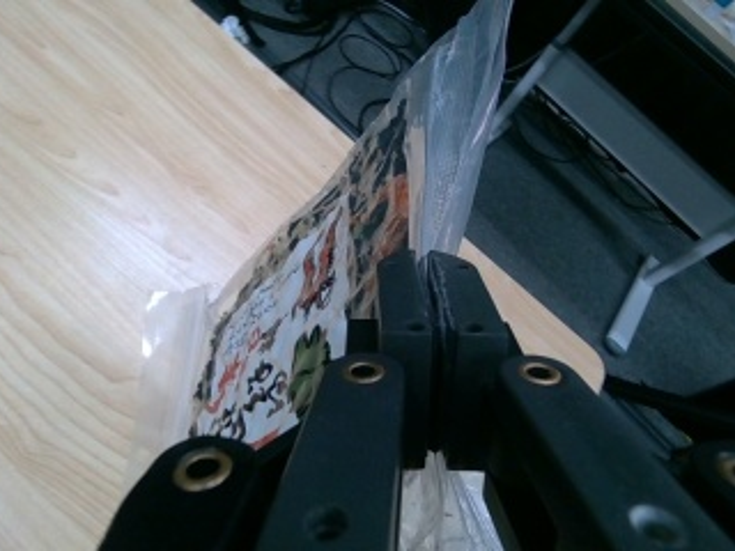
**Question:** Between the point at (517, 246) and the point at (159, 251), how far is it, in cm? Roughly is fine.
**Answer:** 124 centimeters.

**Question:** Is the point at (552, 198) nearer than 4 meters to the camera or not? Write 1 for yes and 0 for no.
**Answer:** 1

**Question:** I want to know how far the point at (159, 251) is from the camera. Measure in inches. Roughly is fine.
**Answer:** 16 inches.

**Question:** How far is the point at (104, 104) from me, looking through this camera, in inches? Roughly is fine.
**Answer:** 18 inches.

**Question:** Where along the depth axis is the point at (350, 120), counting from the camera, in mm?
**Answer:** 1461 millimeters.

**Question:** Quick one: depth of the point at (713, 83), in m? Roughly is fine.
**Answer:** 0.91 meters.

